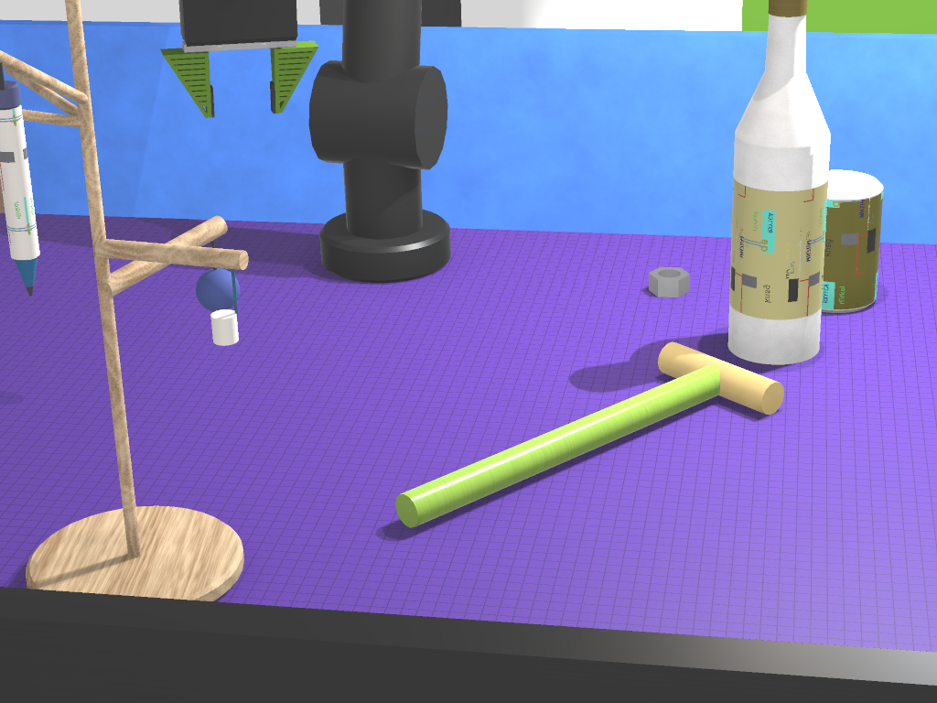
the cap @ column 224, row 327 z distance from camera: 112 centimetres.
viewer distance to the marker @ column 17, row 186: 98 centimetres.
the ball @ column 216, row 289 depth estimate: 122 centimetres.
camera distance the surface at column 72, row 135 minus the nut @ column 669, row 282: 45 centimetres.
